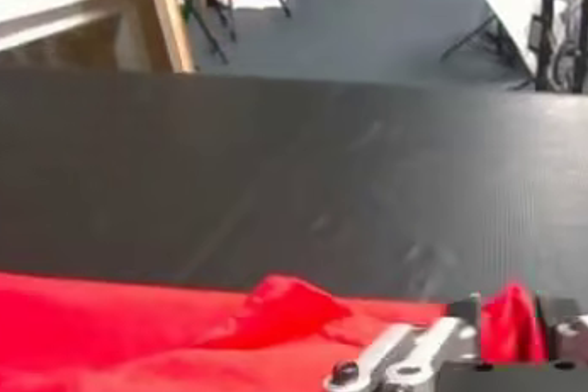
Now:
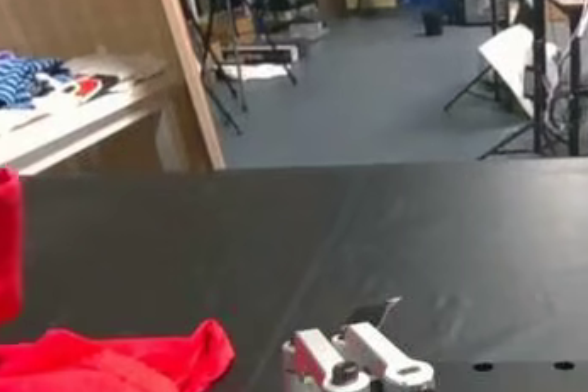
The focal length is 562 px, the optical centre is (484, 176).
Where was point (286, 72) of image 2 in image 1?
[280, 4]
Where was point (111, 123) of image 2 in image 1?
[56, 19]
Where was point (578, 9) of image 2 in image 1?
out of view
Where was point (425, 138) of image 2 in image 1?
[420, 85]
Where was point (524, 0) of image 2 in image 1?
out of view
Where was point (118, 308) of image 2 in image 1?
out of view
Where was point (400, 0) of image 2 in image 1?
out of view
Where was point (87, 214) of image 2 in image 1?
out of view
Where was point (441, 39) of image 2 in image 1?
out of view
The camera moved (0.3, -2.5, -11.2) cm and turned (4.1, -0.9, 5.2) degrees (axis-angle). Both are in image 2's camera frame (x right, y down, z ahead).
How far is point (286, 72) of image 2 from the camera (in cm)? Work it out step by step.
Match in image 1: (280, 4)
Lens distortion: small
Without the rotation = (280, 4) rotated by (-4.1, 0.9, -5.2) degrees = (281, 66)
Shift in y = 66 - 72 = -6 px, too small to triangulate
Depth ≈ 441.3 cm
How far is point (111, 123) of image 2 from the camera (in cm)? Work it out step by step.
Match in image 1: (56, 19)
Lens distortion: too large to triangulate
Depth ≈ 100.4 cm
